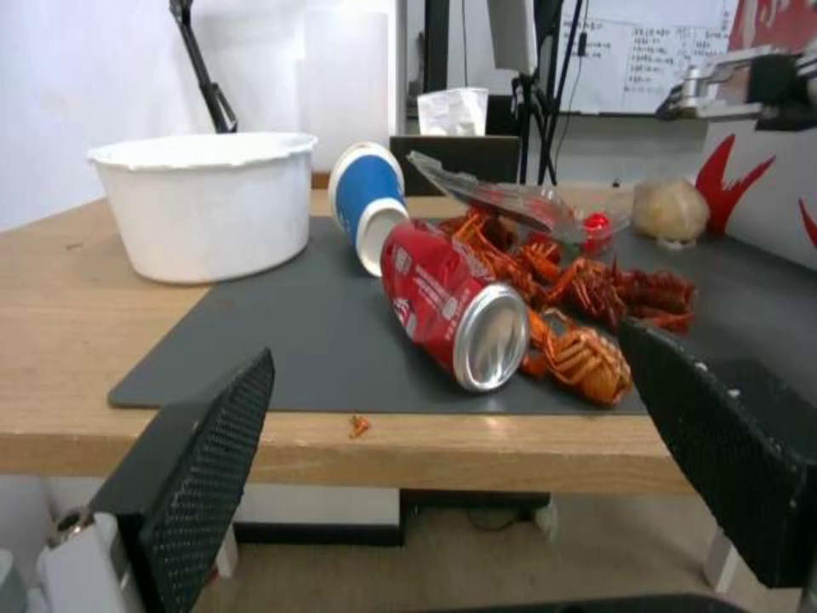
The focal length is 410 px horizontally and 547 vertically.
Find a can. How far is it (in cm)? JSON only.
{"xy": [464, 316], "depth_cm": 24.3}
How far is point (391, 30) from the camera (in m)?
0.727
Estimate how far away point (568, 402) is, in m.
0.255
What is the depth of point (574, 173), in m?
2.845
